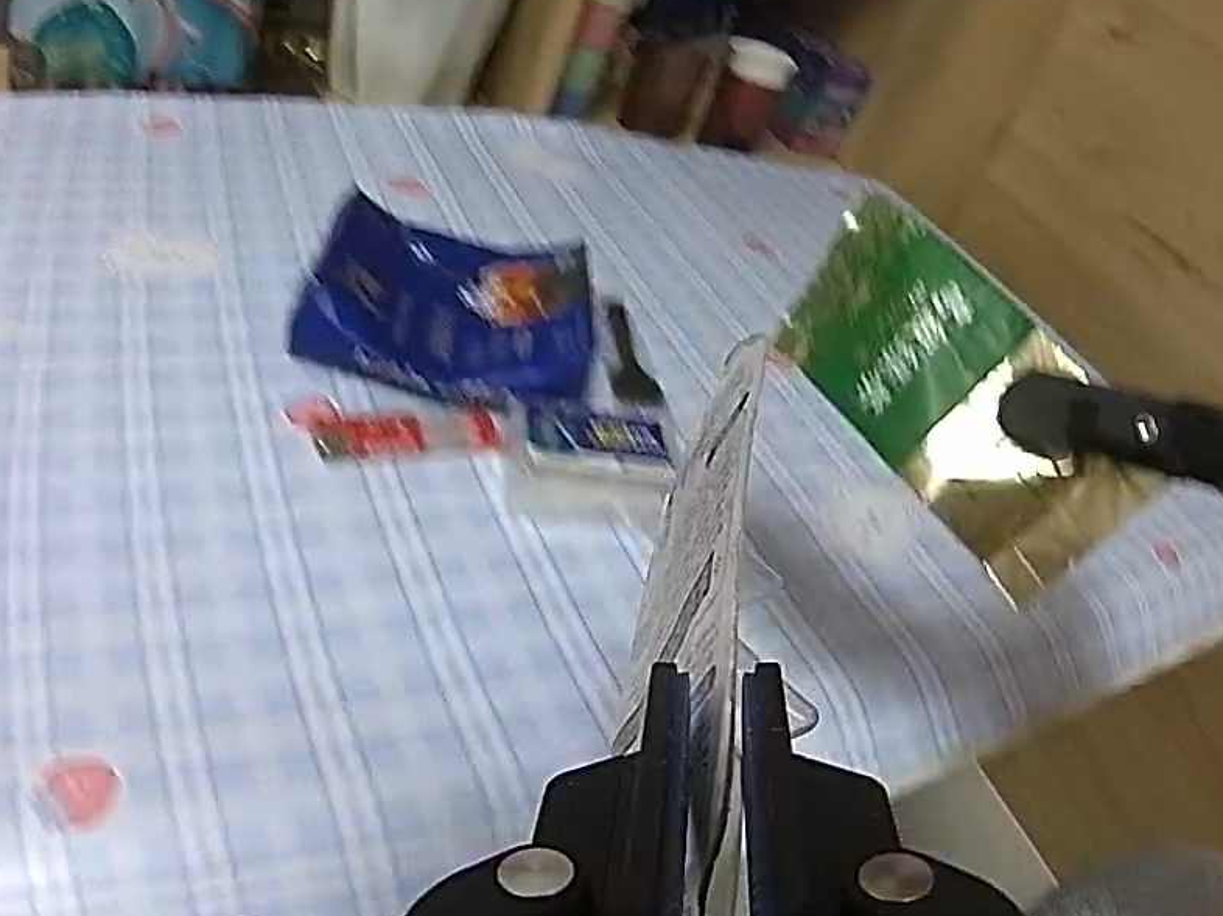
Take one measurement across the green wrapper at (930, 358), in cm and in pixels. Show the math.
Real span ≈ 10.8 cm
Opposite edges: (831, 251), (1099, 540)
Span in the image = √((1099 − 831)² + (540 − 251)²) = 394 px
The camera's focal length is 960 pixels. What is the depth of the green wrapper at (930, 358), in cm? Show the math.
Distance = focal length × real span ÷ span in the image = 960 × 10.8 ÷ 394 = 26.3 cm
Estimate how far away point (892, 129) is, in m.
1.002
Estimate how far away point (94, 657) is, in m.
0.271
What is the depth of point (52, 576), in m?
0.285
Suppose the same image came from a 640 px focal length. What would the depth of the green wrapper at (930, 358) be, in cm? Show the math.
Distance = focal length × real span ÷ span in the image = 640 × 10.8 ÷ 394 = 17.5 cm
